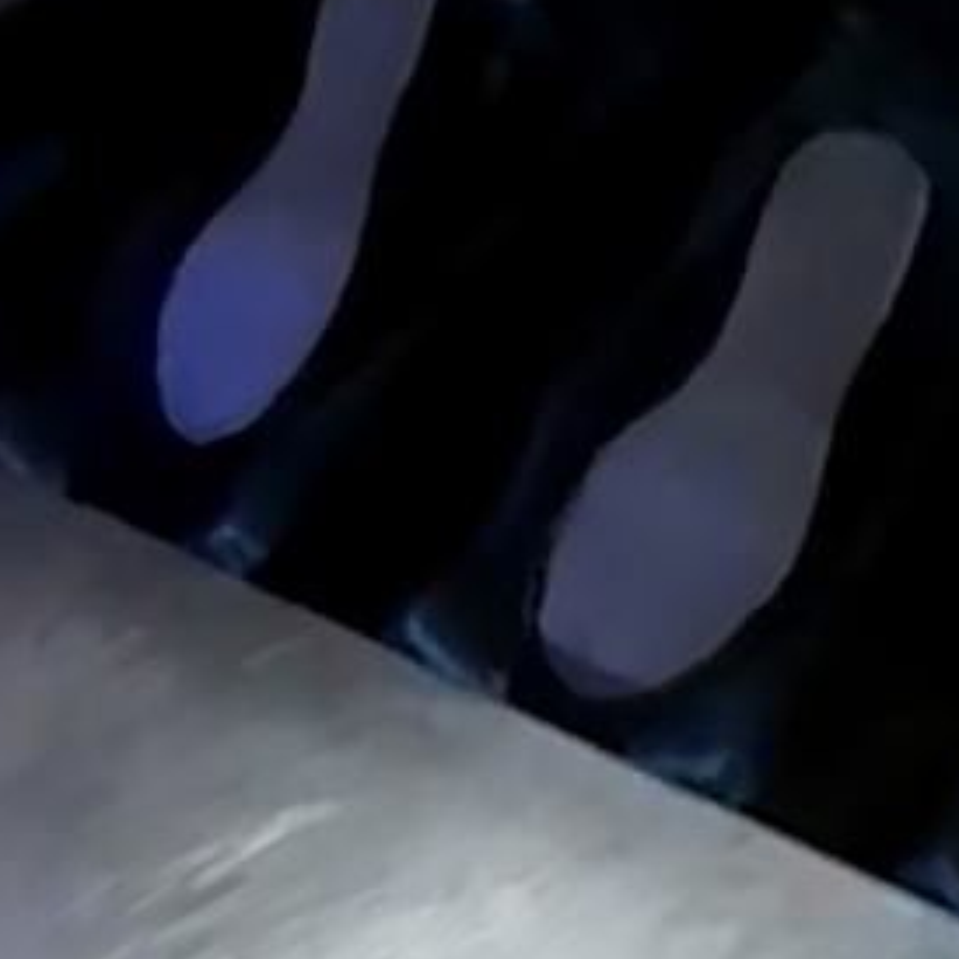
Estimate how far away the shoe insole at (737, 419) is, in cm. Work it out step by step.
Edges: (914, 160), (574, 691)
True size ~ 22.6 cm
Apparent size = sqrt((914 - 574)**2 + (691 - 160)**2) = 631 px
Focal length ~ 2120 px
Depth = focal length * true size / apparent size = 2120 * 22.6 / 631 = 75.9 cm
